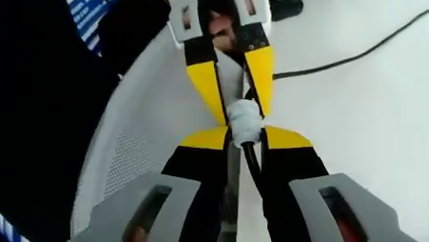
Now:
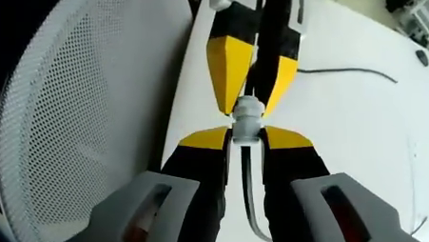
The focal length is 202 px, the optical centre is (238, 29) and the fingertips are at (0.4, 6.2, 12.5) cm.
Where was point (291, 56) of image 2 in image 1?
[259, 46]
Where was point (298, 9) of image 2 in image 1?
[246, 5]
